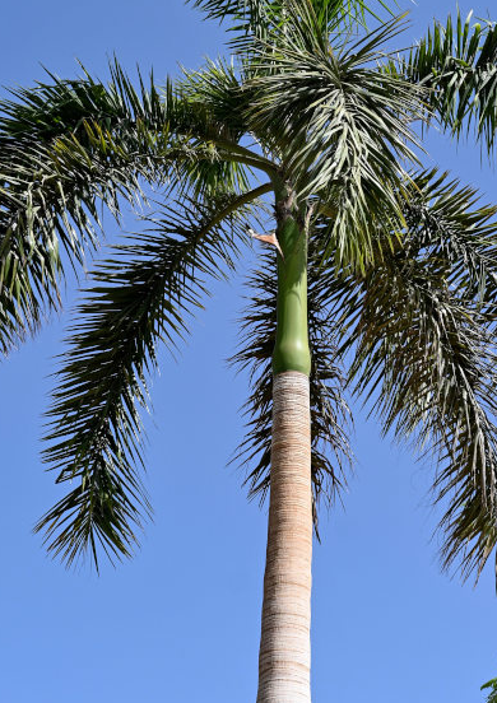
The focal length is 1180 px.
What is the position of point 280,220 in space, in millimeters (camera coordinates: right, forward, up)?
(247, 8955, 995)

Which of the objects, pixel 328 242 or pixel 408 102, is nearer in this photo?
pixel 408 102

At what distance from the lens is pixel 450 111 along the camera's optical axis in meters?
8.68

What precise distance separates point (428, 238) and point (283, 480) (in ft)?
8.13

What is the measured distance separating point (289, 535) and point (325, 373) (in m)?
2.93

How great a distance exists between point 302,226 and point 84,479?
2678 mm

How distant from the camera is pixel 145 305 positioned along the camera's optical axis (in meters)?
9.53

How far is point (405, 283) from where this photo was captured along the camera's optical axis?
914 centimetres

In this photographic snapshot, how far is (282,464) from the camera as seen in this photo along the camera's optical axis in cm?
806

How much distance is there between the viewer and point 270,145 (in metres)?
8.62

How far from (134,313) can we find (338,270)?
6.54ft

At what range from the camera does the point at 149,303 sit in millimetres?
9549

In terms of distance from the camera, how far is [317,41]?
7899mm

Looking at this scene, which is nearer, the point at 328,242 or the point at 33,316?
the point at 33,316

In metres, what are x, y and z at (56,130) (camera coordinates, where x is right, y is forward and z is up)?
(-1.41, 8.67, 1.63)

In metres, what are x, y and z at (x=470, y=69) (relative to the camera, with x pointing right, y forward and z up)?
(1.64, 8.66, 2.09)

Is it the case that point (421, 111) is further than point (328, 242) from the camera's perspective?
No

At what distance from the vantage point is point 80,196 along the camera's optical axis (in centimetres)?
808

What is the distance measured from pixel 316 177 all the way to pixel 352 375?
2911 millimetres

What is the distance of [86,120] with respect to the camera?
8.46m

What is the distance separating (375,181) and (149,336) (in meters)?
3.00
